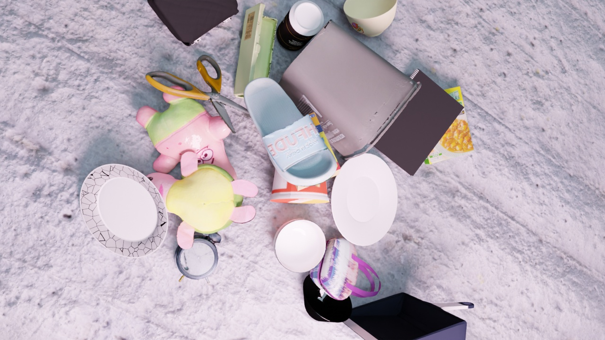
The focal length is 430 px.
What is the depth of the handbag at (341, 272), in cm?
96.9
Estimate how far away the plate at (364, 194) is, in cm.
98.3
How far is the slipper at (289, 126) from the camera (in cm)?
80.0
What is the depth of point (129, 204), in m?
0.815
